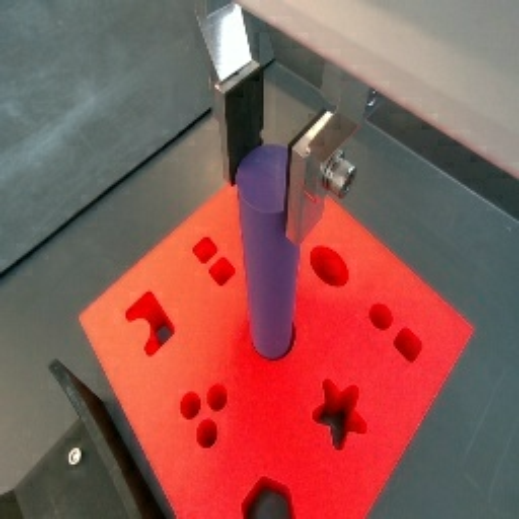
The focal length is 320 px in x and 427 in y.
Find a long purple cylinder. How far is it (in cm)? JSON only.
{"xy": [270, 258], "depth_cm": 15.6}
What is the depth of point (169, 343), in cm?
25.3
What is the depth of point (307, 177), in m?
0.11
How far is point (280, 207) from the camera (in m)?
0.14
